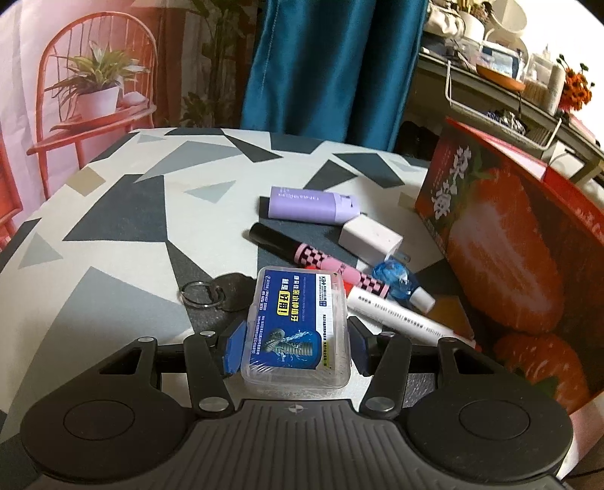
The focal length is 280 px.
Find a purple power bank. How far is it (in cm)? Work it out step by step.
Location: (294, 204)
Endpoints: (269, 201), (359, 211)
Size in the image = sqrt((359 - 269)**2 + (211 - 201)**2) = 91 px
True size ~ 8.9 cm
Distance from the camera = focal length * true size / size in the image = 280 * 8.9 / 91 = 27.4 cm
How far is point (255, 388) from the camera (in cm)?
11.8
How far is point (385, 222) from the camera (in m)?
0.32
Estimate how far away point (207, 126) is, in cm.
106.1
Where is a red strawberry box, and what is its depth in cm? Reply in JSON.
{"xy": [519, 235], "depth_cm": 17.0}
